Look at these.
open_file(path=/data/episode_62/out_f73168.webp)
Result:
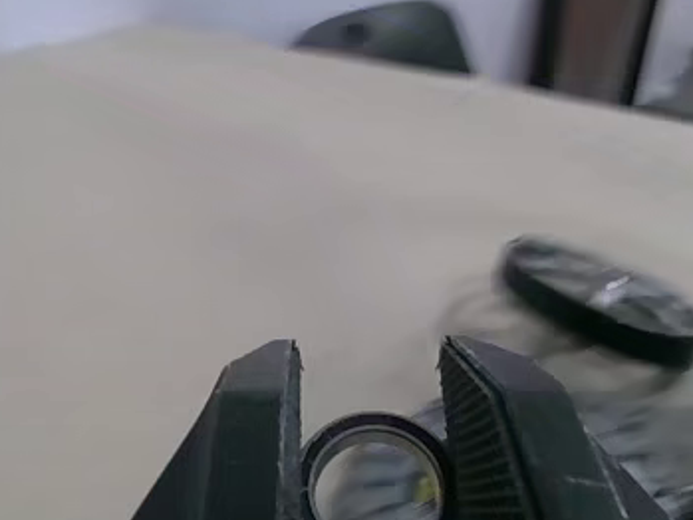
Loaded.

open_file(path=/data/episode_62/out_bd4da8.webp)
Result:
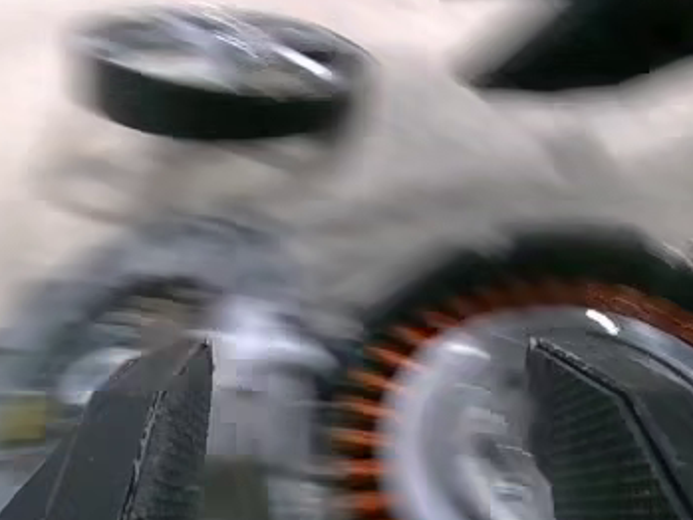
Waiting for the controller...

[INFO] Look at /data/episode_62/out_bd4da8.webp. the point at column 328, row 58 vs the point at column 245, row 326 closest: the point at column 245, row 326
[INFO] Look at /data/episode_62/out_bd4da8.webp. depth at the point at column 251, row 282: 14.5cm
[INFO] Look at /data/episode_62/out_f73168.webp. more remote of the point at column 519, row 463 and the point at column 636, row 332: the point at column 636, row 332
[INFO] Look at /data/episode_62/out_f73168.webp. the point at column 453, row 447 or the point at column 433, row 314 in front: the point at column 453, row 447
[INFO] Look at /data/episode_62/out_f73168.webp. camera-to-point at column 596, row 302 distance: 26.8cm
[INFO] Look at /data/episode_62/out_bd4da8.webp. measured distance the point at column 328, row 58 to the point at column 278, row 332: 10.3cm
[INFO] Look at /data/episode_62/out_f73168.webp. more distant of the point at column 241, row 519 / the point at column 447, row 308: the point at column 447, row 308
